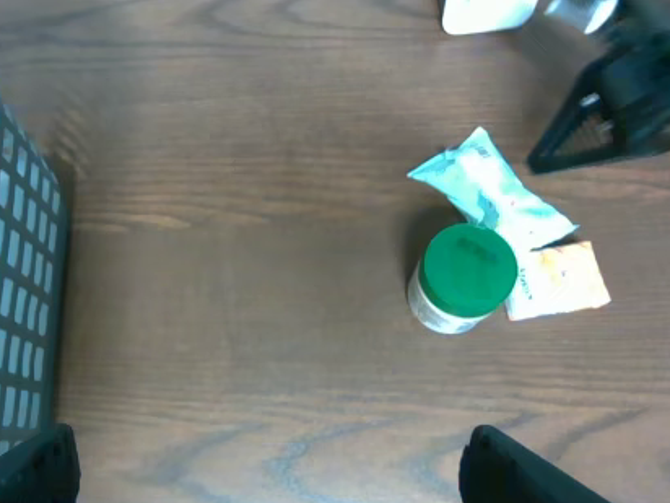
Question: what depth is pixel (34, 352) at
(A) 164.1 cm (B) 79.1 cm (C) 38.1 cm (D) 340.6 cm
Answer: C

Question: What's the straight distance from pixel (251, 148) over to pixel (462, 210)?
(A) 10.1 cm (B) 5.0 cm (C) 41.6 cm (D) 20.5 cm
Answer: D

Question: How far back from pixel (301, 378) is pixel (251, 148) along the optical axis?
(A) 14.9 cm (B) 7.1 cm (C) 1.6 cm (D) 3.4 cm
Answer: B

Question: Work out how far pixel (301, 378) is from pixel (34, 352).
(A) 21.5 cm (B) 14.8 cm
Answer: A

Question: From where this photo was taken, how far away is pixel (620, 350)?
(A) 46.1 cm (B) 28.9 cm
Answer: A

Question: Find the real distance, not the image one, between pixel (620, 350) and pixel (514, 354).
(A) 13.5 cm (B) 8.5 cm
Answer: B

